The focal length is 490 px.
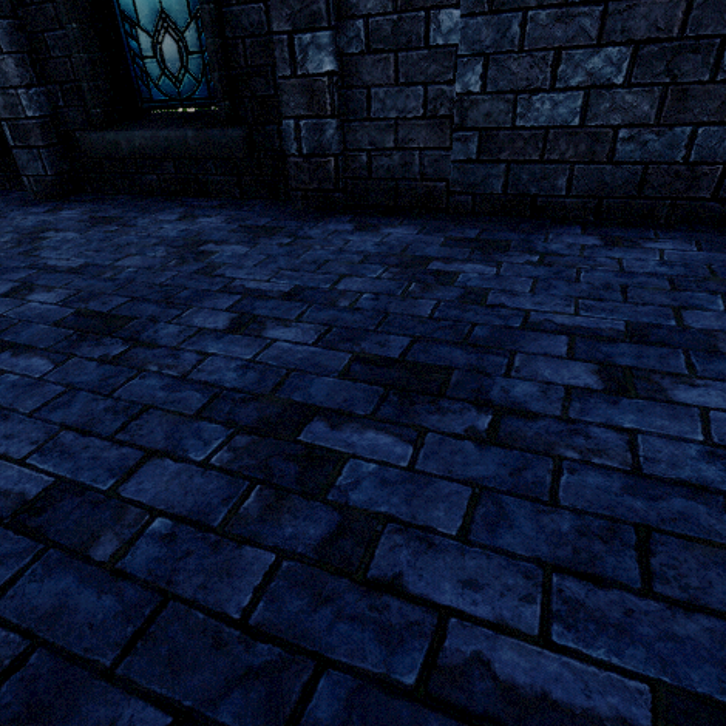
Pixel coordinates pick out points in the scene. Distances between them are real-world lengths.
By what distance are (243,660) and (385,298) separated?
5.66ft

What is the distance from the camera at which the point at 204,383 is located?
178 cm

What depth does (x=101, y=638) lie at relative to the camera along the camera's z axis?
3.13 feet

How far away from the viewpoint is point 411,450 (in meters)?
1.44

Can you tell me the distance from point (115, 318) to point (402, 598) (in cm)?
193

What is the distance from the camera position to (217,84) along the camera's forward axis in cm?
378

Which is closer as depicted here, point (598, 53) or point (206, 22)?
point (598, 53)

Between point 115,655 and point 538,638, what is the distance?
32.9 inches

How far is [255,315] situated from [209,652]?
1561mm

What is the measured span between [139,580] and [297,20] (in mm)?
3435

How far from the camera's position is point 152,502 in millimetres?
1279

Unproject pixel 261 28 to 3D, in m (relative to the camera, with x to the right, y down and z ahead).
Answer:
(-0.73, -2.36, 3.60)

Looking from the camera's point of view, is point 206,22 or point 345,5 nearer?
point 345,5

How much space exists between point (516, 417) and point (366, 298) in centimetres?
105

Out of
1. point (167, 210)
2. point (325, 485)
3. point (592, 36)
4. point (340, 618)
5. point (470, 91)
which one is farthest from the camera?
point (167, 210)

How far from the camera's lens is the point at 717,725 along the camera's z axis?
83 cm

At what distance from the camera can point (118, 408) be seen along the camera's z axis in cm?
166

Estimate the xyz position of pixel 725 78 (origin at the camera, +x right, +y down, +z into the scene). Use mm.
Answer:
(1840, -1446, 2749)

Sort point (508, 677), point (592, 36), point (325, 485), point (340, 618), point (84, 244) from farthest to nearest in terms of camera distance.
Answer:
point (84, 244) → point (592, 36) → point (325, 485) → point (340, 618) → point (508, 677)

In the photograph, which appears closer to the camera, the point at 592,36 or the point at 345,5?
the point at 592,36

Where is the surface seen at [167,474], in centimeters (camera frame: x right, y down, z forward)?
(-56, 32, 137)

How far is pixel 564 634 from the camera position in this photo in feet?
3.16

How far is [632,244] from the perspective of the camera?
285 centimetres
